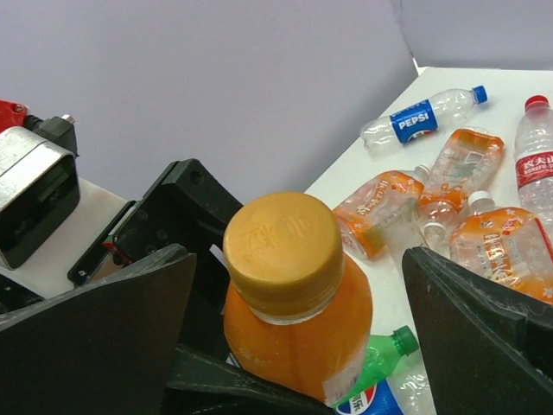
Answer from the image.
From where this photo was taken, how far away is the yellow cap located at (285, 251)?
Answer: Roughly 11.5 centimeters from the viewpoint.
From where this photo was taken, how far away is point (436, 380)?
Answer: Roughly 11.0 centimeters from the viewpoint.
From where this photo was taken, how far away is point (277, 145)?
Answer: Roughly 79.1 centimeters from the viewpoint.
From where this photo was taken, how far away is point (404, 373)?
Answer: Roughly 39.9 centimeters from the viewpoint.
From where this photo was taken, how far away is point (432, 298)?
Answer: Roughly 11.4 centimeters from the viewpoint.
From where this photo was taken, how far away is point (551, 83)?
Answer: Roughly 59.7 centimeters from the viewpoint.
